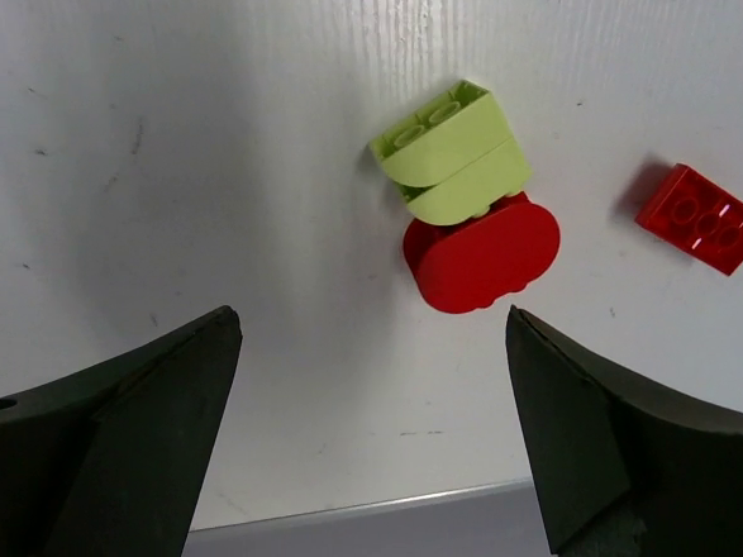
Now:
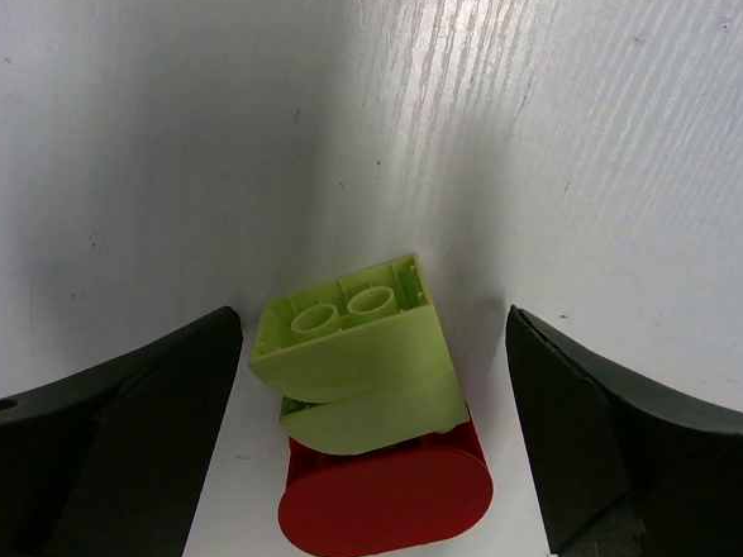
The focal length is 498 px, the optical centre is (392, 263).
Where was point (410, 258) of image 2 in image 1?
[461, 82]
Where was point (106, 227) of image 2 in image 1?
[249, 115]
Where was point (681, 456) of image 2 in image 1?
on the gripper
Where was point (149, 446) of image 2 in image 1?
on the gripper
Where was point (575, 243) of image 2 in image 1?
[574, 43]
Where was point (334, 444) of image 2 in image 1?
[445, 217]
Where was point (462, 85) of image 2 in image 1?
out of view
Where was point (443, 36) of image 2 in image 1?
out of view
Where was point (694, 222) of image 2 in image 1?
[658, 3]
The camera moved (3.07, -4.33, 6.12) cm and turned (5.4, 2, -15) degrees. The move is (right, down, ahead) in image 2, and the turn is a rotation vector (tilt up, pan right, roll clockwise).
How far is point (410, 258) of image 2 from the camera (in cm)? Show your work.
Same point in image 1: (461, 82)
Lens distortion: small
Without the rotation = (461, 82) rotated by (-5.4, -2, 15) degrees = (479, 155)
Parallax in y = 155 − 258 = -103 px
Pixels from centre = 155 − 263 = -108 px
Depth = (focal length × move down − pixels from centre × move ahead) ÷ parallax = (498 × (-4.33) − (-108) × 6.12) ÷ (-103) = (-2156.34 − (-660.96)) ÷ (-103) = -1495.38 ÷ (-103) = 14.5 cm
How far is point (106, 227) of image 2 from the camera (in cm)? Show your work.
Same point in image 1: (249, 115)
Lens distortion: small
Without the rotation = (249, 115) rotated by (-5.4, -2, 15) degrees = (271, 130)
Parallax in x = 271 − 106 = 165 px
Pixels from centre = 271 − 392 = -121 px
Depth = (focal length × move right − pixels from centre × move ahead) ÷ parallax = (498 × 3.07 − (-121) × 6.12) ÷ 165 = (1528.86 − (-740.52)) ÷ 165 = 2269.38 ÷ 165 = 13.8 cm
